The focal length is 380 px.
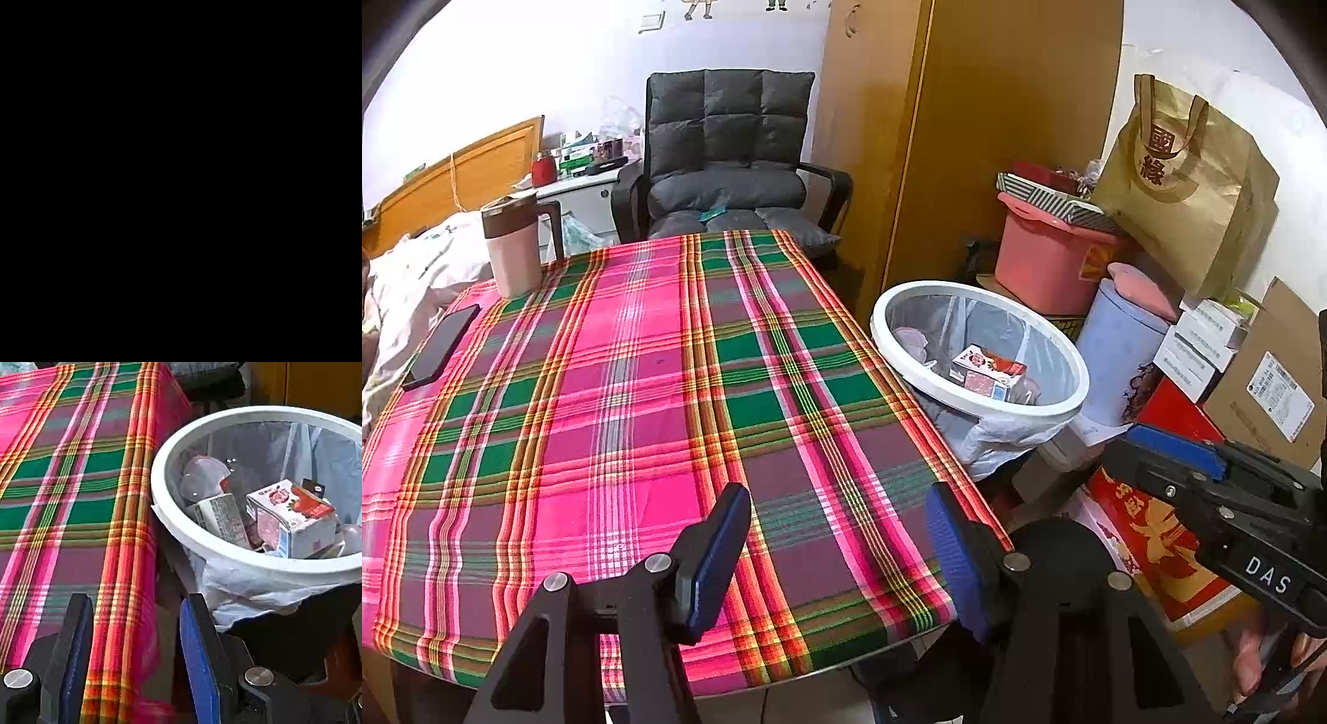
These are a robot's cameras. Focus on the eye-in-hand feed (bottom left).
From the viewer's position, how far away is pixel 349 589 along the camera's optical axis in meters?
0.296

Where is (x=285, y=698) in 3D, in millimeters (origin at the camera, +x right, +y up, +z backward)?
(23, -33, -75)

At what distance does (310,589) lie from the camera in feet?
0.766

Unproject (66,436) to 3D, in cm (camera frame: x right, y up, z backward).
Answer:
(-12.7, 11.8, -39.8)

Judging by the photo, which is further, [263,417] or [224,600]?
[263,417]

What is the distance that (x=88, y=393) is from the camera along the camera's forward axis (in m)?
0.486

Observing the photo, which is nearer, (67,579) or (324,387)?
(67,579)

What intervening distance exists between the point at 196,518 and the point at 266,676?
0.871 feet

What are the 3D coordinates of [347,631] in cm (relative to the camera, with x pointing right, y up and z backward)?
(22.2, -11.9, -45.9)

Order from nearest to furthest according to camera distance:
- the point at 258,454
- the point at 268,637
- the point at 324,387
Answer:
the point at 268,637, the point at 258,454, the point at 324,387

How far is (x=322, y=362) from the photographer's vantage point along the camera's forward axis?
0.616m

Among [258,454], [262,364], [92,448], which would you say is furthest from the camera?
[262,364]

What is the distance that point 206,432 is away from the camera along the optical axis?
0.387 meters

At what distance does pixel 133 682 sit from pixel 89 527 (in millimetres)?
132

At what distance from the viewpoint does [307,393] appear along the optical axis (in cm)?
66.6

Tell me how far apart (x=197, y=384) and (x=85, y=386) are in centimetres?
28.9

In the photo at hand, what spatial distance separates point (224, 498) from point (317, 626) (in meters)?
0.146

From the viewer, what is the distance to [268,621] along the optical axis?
291 millimetres

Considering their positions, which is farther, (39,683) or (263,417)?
(263,417)

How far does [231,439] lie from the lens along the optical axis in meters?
0.407

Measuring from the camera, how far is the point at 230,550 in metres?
0.250

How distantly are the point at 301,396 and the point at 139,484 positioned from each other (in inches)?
19.62
